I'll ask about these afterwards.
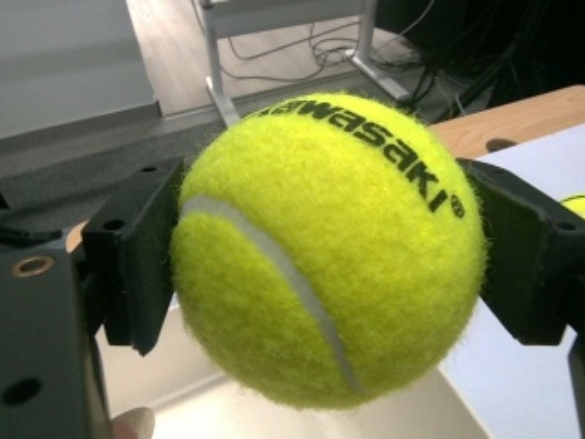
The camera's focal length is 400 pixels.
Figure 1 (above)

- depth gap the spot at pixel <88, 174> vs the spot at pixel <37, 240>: 0.24 m
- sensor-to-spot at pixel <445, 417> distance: 0.16 m
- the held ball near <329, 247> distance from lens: 0.06 m
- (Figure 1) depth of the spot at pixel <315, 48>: 2.19 m
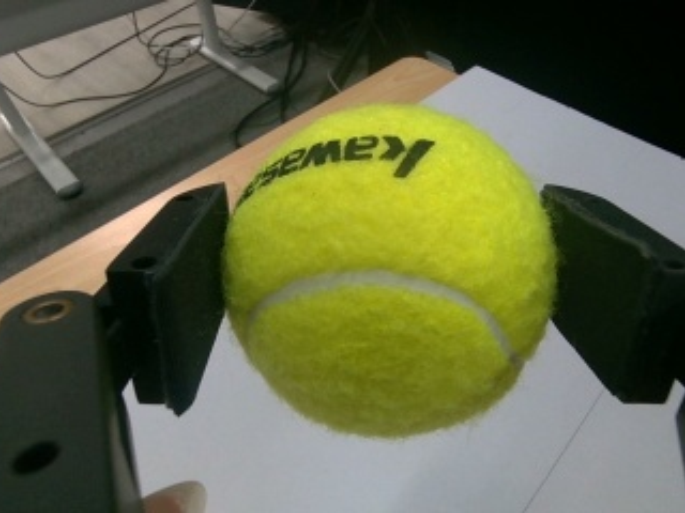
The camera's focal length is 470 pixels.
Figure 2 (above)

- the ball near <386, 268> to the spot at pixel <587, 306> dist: 0.05 m
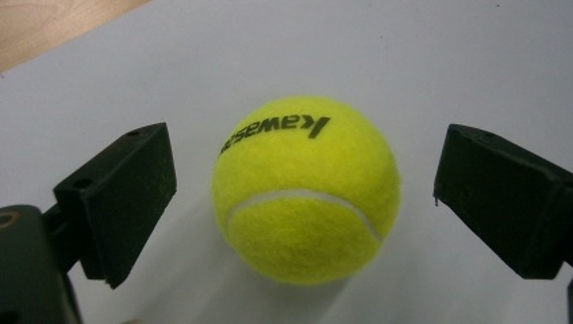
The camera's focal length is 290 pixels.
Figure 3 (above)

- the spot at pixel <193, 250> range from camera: 0.12 m
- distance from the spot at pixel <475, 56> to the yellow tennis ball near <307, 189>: 0.19 m
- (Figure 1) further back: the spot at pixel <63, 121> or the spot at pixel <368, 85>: the spot at pixel <368, 85>
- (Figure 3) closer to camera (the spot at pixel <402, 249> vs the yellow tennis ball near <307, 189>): the yellow tennis ball near <307, 189>
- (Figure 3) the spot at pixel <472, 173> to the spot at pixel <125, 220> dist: 0.09 m
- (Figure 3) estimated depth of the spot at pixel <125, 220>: 0.07 m
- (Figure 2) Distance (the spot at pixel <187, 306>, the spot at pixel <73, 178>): 1.53 m
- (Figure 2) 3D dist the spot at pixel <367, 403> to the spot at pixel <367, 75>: 1.66 m
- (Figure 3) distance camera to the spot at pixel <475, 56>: 0.20 m
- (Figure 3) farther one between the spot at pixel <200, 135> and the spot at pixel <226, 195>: the spot at pixel <200, 135>
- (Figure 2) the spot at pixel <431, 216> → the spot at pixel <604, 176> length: 0.46 m
